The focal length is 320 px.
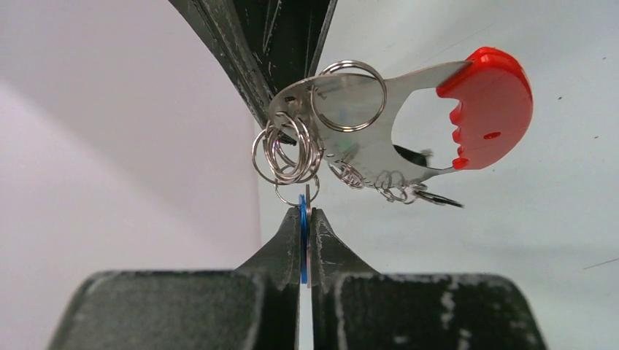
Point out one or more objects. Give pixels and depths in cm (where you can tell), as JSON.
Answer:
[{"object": "blue tag", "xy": [303, 241]}, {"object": "flat metal plate", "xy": [358, 139]}, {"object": "dark key", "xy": [438, 199], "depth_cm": 38.7}, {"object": "keyring", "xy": [287, 152]}]

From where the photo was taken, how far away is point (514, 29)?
322 mm

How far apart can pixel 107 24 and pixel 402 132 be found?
69.2 cm

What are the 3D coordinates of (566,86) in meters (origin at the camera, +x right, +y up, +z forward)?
(0.232, 0.082, 0.284)

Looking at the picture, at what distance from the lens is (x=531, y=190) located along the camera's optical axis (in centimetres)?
30.4

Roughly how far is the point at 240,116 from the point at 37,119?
41.4 centimetres

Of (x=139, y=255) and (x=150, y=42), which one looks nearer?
(x=139, y=255)

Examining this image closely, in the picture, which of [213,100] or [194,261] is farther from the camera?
[213,100]

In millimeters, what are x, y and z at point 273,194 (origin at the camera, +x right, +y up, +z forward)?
(-91, -44, 742)

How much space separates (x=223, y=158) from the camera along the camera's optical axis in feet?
2.56

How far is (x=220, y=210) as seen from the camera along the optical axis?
0.75m

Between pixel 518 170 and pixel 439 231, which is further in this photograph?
pixel 439 231

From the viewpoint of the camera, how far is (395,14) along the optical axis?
456 millimetres

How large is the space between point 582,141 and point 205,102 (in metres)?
0.73

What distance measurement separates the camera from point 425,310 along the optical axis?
0.104 feet

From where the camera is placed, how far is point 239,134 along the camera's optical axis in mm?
820

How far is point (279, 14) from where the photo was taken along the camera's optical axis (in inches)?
4.88

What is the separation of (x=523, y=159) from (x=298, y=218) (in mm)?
287
